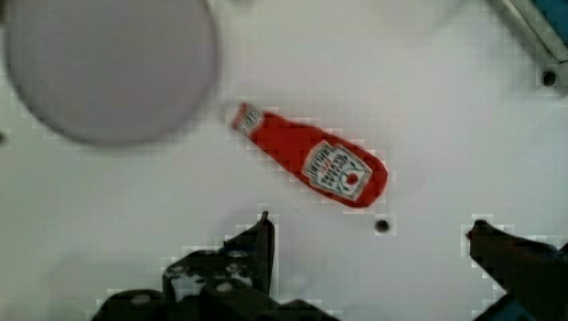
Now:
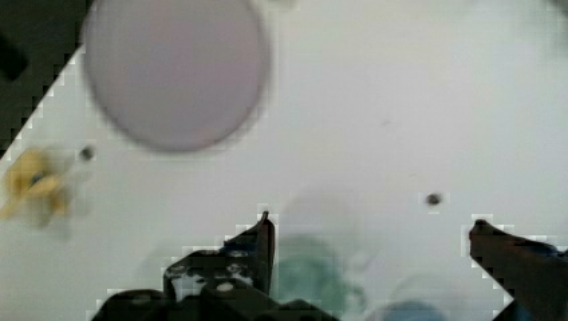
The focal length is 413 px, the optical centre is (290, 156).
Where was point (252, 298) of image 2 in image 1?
on the gripper
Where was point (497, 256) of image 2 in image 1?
on the gripper
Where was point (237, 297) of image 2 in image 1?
on the gripper
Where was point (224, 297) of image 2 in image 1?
on the gripper
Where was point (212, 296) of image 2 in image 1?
on the gripper
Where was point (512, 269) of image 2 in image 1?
on the gripper
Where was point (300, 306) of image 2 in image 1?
on the gripper
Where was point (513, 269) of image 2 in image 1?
on the gripper
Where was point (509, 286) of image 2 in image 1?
on the gripper
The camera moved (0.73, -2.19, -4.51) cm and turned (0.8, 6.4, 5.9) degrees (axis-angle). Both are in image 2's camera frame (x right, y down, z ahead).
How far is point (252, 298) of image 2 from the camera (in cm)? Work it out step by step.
In image 1: it moves with the camera, so can't triangulate
Estimated depth ≈ 9.5 cm
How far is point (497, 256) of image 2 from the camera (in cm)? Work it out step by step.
In image 1: it moves with the camera, so can't triangulate
Estimated depth ≈ 14.6 cm
